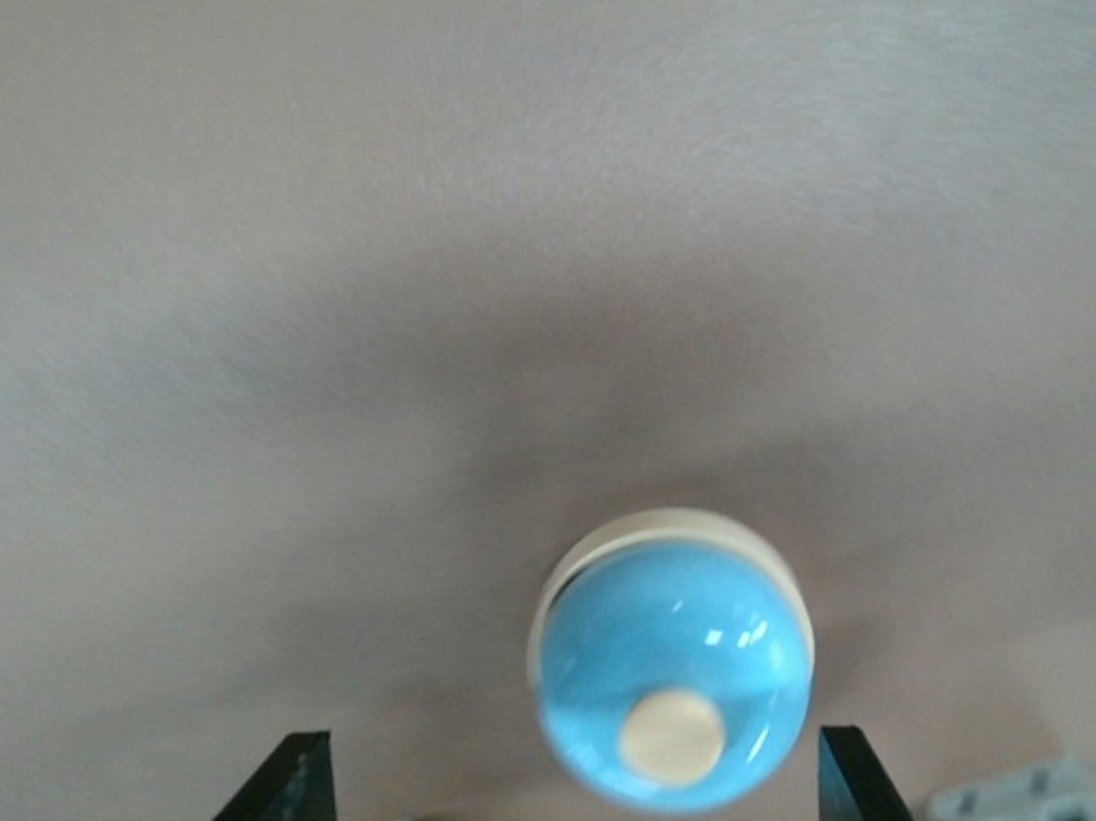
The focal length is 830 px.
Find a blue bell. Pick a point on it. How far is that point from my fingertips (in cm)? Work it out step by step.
Where the fingertips would meet: at (575, 743), depth ≈ 16.4 cm
Blue bell: at (674, 664), depth ≈ 15.6 cm
Forward = object depth - fingertip depth = 15.6 - 16.4 = -0.8 cm
Right of the fingertips ≈ 1.9 cm
Down from the fingertips ≈ -1.8 cm
Total distance = √(forward² + right² + down²) = √((-0.8)² + 1.9² + (-1.8)²) = 2.7 cm
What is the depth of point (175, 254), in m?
0.18
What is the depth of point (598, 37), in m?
0.16
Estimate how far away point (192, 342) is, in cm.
18.5
